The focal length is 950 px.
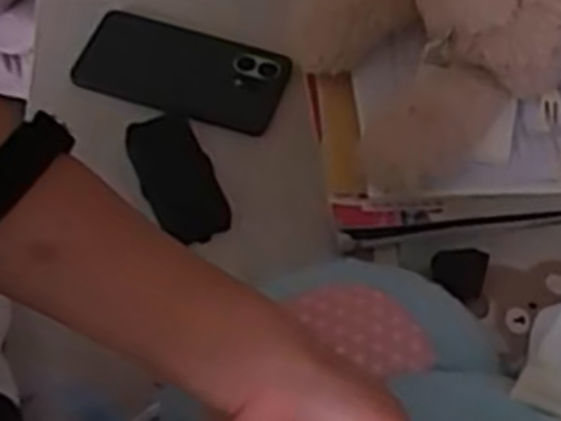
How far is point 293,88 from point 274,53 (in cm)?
3.2

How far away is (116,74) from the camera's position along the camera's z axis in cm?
76.8

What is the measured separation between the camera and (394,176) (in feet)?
2.119

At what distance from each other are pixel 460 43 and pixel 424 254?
15.3 centimetres

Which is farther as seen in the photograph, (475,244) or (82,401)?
(475,244)

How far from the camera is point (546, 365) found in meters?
0.545

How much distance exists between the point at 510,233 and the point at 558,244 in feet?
0.122

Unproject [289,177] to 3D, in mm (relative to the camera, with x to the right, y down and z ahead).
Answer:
(8, -25, 723)

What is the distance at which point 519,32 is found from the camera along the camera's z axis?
63.3 cm

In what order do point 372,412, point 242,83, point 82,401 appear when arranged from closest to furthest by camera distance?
point 372,412, point 82,401, point 242,83

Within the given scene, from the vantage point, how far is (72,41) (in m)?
0.819

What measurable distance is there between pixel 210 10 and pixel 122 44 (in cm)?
7.7

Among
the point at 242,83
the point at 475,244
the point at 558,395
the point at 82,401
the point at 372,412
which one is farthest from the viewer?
the point at 242,83

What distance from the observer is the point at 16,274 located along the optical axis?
444 millimetres

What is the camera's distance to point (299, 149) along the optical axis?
2.434ft

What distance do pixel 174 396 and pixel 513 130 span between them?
0.306 metres

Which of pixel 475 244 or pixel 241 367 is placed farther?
pixel 475 244

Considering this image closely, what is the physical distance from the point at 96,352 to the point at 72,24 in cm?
30.7

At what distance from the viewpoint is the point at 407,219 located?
66.9 cm

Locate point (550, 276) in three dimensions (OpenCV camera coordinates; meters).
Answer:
(0.193, 0.047, 0.667)

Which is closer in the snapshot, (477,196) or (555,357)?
(555,357)

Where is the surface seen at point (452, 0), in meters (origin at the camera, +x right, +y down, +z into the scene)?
(0.120, -0.146, 0.649)

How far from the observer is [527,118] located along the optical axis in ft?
2.269
